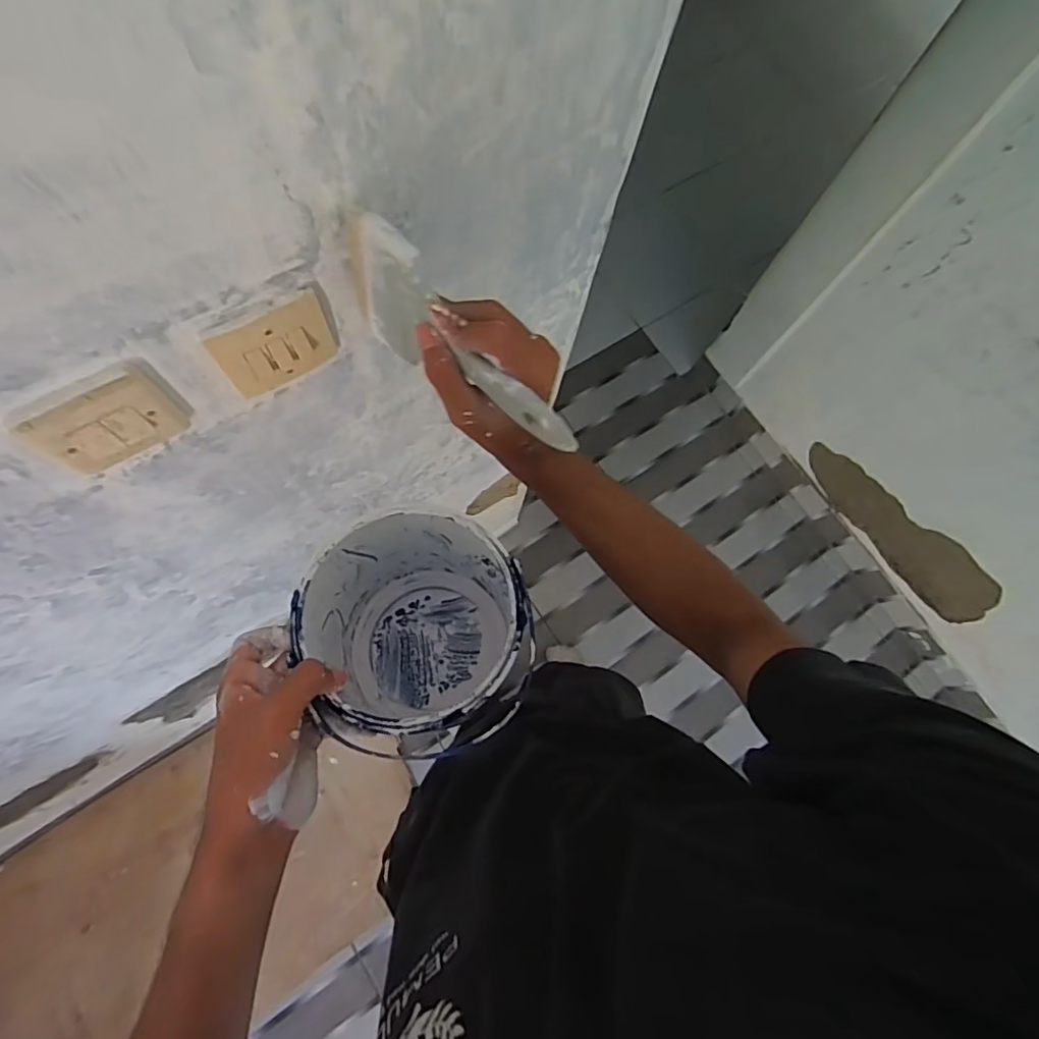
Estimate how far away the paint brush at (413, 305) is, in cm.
36.8
